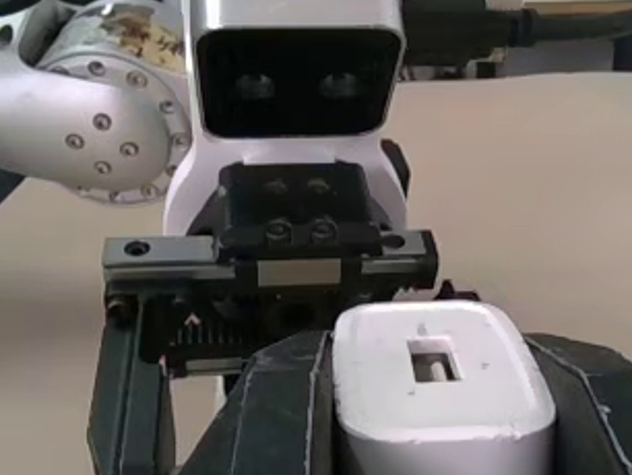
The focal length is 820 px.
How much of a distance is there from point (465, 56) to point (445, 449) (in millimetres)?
128

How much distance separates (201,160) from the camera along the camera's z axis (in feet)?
0.619

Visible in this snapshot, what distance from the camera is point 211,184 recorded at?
193 mm

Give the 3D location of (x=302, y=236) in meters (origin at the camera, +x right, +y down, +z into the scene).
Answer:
(-0.003, 0.000, 0.176)

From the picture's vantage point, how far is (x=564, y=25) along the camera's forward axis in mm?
185

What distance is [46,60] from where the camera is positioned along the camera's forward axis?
265mm

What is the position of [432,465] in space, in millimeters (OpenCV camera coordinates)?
(11, 21, 73)

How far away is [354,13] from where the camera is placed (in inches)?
6.21

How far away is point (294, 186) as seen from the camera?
185 mm

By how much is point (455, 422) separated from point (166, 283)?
4.36 inches

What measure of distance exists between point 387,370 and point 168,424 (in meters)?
0.083

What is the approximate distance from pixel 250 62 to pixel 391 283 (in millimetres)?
56

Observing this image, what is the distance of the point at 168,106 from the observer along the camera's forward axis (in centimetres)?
26.1

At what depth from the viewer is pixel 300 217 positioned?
0.179 meters

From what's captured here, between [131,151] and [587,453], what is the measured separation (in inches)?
8.49

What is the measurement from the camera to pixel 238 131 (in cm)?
18.1

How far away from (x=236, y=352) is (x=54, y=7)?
150 millimetres

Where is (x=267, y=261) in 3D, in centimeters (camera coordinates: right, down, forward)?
(-1.0, 0.5, 17.6)
